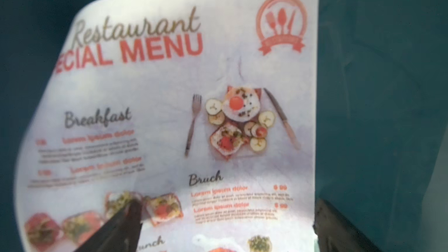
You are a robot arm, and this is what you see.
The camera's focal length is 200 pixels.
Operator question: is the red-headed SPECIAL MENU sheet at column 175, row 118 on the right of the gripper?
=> Nope.
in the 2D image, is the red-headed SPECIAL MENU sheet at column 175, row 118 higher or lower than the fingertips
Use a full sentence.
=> In the 2D image, the red-headed SPECIAL MENU sheet at column 175, row 118 appears higher than the fingertips.
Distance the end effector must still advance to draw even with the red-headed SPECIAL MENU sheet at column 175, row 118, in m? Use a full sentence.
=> Along the gripper's pointing direction, the red-headed SPECIAL MENU sheet at column 175, row 118 lies ahead of the fingertips by 0.014 m.
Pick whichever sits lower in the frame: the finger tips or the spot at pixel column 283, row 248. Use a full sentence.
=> The spot at pixel column 283, row 248 is lower in the frame.
